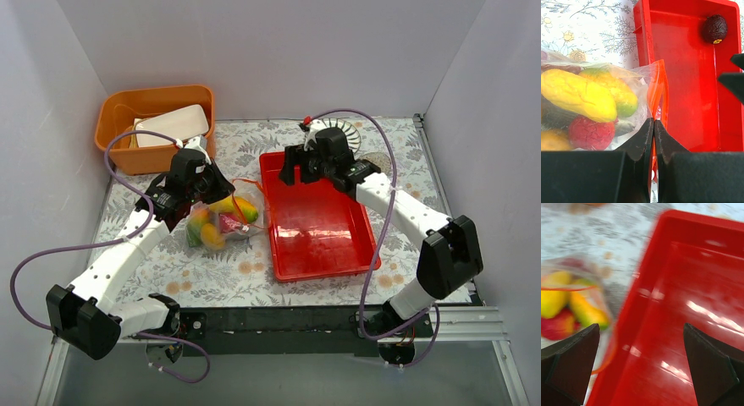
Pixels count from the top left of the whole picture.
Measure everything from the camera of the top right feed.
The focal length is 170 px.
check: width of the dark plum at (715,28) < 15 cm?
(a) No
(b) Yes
b
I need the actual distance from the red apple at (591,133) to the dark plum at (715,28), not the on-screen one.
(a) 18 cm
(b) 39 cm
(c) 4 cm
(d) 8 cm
b
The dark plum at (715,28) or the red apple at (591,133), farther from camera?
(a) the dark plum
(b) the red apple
a
